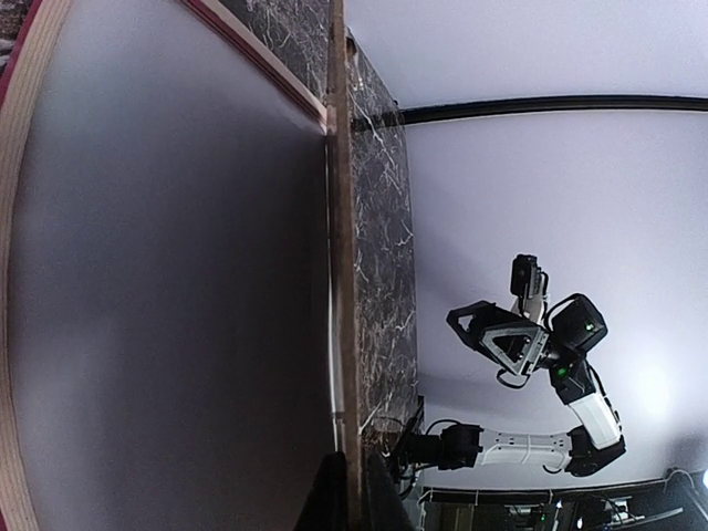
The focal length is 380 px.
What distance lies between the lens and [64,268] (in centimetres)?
13.5

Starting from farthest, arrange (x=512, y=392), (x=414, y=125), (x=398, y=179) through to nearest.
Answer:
(x=414, y=125)
(x=512, y=392)
(x=398, y=179)

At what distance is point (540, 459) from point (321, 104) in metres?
0.710

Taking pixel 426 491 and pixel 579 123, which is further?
pixel 426 491

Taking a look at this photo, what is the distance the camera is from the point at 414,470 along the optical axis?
713 millimetres

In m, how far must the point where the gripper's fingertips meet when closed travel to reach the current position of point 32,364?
0.133

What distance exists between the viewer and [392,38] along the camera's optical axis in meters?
0.587

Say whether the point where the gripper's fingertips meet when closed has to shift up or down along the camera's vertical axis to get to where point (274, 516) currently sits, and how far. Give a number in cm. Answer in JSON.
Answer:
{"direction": "down", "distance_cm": 15.3}

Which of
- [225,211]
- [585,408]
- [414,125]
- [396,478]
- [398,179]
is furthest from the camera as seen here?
[414,125]

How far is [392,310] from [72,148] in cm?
56.6

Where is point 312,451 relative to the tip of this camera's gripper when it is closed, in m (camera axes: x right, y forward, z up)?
(-0.034, 0.250, -0.127)

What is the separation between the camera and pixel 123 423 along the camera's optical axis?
0.154 metres

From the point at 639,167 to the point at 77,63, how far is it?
106.9 centimetres

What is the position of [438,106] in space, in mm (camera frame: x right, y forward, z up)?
(242, 896, 411)

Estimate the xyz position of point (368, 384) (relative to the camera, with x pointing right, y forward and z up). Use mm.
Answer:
(34, 515, -164)

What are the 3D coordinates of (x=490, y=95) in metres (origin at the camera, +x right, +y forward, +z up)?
(0.359, 0.820, 0.420)

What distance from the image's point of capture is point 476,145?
0.887m

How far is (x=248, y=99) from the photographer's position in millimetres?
270

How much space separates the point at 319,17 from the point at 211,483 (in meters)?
0.499

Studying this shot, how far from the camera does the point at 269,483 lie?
0.267 meters

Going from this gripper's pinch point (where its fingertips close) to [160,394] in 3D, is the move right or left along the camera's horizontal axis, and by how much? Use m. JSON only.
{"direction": "left", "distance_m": 0.101}

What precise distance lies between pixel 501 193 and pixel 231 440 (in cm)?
83.9

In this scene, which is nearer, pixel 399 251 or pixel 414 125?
pixel 399 251

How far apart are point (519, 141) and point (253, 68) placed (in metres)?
0.784

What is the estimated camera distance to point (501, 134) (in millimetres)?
864

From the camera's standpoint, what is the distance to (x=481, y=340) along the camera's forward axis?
1.308ft
